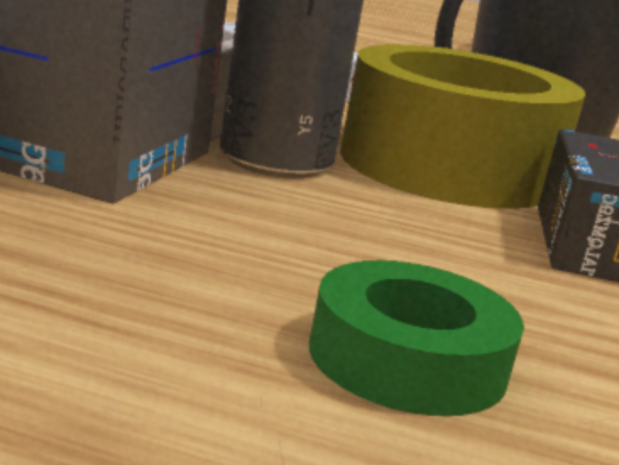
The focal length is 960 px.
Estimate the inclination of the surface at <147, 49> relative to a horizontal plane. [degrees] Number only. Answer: 90
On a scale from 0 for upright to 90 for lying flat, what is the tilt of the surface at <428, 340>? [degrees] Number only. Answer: 90
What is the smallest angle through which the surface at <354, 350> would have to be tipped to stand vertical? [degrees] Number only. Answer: 0
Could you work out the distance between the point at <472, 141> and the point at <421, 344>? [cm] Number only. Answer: 18.1
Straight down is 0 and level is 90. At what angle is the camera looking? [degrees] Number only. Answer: 69
